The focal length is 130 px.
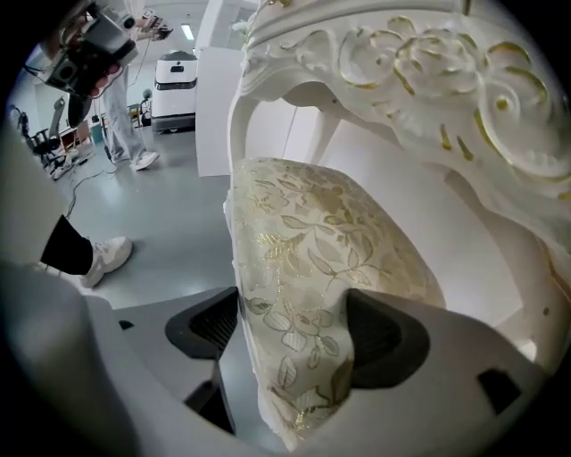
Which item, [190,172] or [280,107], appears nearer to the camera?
[280,107]

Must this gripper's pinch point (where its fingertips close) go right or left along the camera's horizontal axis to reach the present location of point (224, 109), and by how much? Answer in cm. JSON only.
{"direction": "left", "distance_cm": 34.5}

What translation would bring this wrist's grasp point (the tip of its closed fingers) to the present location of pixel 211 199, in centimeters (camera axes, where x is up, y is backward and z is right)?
(20.4, -59.7, -42.3)

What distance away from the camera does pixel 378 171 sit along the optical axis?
1.241 ft

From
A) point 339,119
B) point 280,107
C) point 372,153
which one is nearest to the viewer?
point 372,153

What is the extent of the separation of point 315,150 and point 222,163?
631 millimetres

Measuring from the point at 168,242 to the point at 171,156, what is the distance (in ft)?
3.151

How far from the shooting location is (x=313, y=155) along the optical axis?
0.574 meters

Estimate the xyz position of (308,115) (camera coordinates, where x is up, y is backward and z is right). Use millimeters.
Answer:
(646, -654, 123)

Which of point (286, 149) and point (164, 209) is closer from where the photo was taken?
point (164, 209)

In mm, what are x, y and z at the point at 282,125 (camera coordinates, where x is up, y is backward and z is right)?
(690, -799, -34)

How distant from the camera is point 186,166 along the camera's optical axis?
33.78 inches

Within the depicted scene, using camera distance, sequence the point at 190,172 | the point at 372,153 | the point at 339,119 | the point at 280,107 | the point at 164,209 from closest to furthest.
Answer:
the point at 372,153 → the point at 339,119 → the point at 164,209 → the point at 280,107 → the point at 190,172

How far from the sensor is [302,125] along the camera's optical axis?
721 millimetres

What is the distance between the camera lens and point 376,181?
396 mm

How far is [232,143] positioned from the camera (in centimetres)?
38.3

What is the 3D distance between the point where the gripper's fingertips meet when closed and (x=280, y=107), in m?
1.005

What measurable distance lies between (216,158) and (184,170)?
0.307 metres

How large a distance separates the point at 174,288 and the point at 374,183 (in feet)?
2.612

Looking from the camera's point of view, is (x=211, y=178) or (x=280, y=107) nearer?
(x=280, y=107)

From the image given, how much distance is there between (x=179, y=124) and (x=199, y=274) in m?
2.190

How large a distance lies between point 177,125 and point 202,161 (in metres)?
1.524

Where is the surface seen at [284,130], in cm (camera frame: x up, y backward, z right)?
(67.1, -83.4, -2.2)

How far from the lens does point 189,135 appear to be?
1.346m

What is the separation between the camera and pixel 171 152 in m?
0.956

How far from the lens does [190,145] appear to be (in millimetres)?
1120
